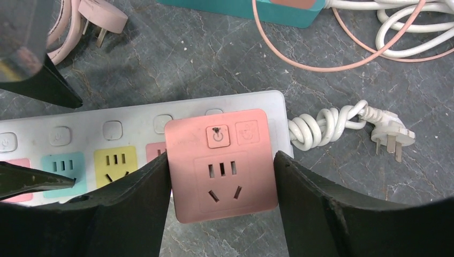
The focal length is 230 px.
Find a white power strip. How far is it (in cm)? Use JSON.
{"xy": [80, 128], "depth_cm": 18.6}
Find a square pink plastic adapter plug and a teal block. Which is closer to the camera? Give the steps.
Square pink plastic adapter plug: pixel (221, 184), depth ~ 13.0 cm
Teal block: pixel (284, 12), depth ~ 20.8 cm
Compare the depths: 13.0 < 20.8
Closer to the camera: square pink plastic adapter plug
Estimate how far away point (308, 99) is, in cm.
22.7
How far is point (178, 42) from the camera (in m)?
0.22
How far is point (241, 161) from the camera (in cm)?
13.2
